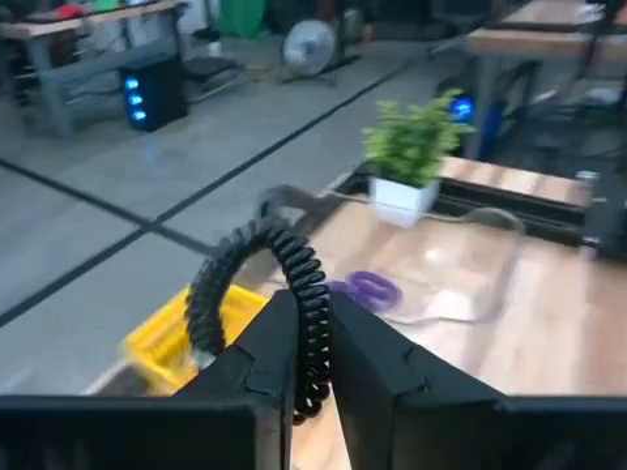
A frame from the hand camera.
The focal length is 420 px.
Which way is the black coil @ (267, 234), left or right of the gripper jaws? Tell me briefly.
For alignment with the black coil @ (267, 234), the direction of travel is left.
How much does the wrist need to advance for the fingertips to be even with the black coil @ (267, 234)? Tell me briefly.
The axial distance from the jaws to the black coil @ (267, 234) is 1.6 cm.
